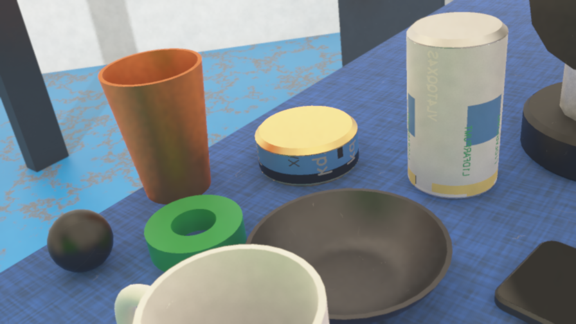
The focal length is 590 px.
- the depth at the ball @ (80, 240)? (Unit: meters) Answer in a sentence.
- The ball @ (80, 240) sits 0.382 m from the camera.
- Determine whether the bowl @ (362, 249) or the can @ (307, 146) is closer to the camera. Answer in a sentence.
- Measured from the camera, the closer of the bowl @ (362, 249) and the can @ (307, 146) is the bowl.
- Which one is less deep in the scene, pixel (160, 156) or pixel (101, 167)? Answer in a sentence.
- Of pixel (160, 156) and pixel (101, 167), the shallower in depth is pixel (160, 156).
